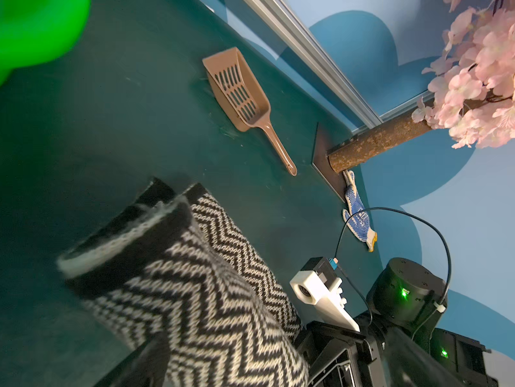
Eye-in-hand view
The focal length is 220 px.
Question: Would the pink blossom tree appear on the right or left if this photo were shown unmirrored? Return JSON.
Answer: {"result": "right"}

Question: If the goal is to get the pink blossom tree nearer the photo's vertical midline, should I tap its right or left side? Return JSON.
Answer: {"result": "right"}

